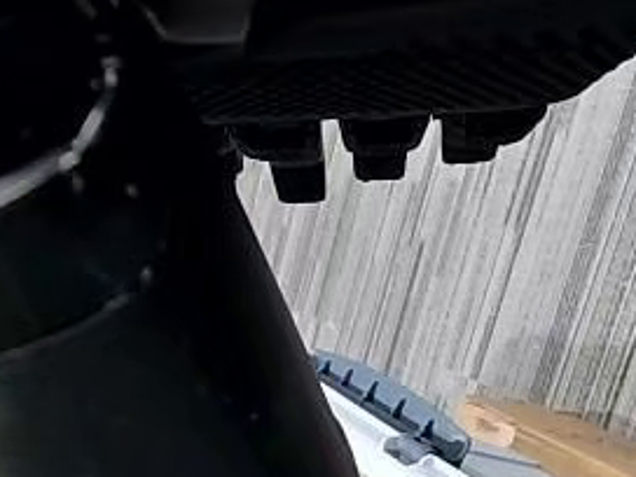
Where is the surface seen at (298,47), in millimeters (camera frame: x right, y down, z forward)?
(-2, -17, 68)

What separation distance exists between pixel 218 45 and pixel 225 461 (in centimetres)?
3.8

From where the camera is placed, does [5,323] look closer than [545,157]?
Yes

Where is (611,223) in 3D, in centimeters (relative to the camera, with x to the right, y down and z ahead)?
(33.0, -1.5, 81.7)

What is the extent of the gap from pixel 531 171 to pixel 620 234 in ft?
0.587

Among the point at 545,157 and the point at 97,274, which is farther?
the point at 545,157

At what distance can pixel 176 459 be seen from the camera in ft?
0.191

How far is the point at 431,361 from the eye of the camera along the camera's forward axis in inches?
40.36

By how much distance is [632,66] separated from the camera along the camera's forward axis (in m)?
0.854

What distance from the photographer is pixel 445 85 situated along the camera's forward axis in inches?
3.04

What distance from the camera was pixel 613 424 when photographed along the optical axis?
73.7 centimetres

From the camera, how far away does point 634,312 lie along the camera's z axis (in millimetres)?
756

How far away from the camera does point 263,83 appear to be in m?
0.076

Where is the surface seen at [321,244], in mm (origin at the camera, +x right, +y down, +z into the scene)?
(2, 12, 1406)

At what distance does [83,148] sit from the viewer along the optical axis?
0.053 meters

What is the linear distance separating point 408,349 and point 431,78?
1.026 m

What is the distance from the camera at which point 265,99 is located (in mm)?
79

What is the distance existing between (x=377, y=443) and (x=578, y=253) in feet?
1.862

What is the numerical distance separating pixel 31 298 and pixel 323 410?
30mm
